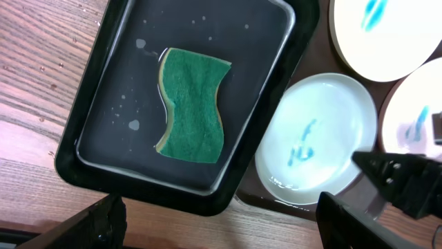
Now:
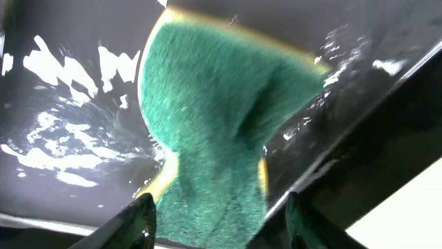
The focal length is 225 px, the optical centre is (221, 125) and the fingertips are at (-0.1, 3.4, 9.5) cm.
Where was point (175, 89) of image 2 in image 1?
[175, 71]
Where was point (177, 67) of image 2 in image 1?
[176, 63]
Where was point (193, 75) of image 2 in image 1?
[181, 65]
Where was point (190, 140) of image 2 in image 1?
[182, 92]
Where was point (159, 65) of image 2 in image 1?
[170, 63]
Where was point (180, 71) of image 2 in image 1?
[177, 64]
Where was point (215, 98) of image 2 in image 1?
[189, 75]
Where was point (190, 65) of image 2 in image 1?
[180, 63]
